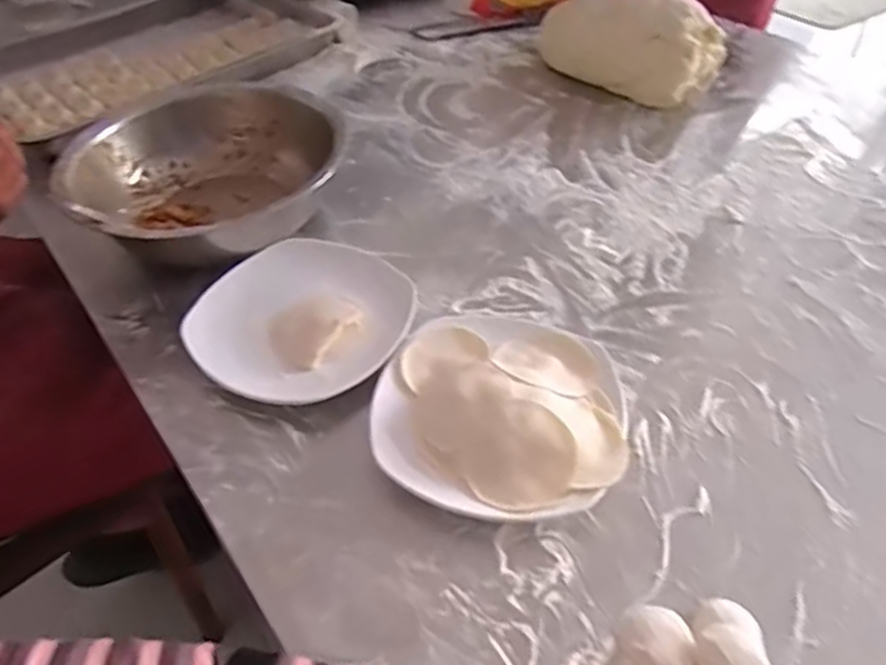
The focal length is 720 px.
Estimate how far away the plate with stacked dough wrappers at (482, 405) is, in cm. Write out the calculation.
Opposite edges: (368, 420), (627, 420)
Physical size: about 19.3 cm
Size in the image = 627 - 368 = 259 px
Distance = focal length * physical size / size in the image = 720 * 19.3 / 259 = 53.7 cm
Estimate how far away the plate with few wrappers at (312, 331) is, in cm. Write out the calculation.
Opposite edges: (182, 321), (414, 321)
Physical size: about 20.1 cm
Size in the image = 414 - 182 = 232 px
Distance = focal length * physical size / size in the image = 720 * 20.1 / 232 = 62.4 cm
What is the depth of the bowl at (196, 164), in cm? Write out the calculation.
Opposite edges: (65, 212), (342, 118)
Physical size: about 29.5 cm
Size in the image = sqrt((342 - 65)^2 + (212 - 118)^2) = 293 px
Distance = focal length * physical size / size in the image = 720 * 29.5 / 293 = 72.5 cm
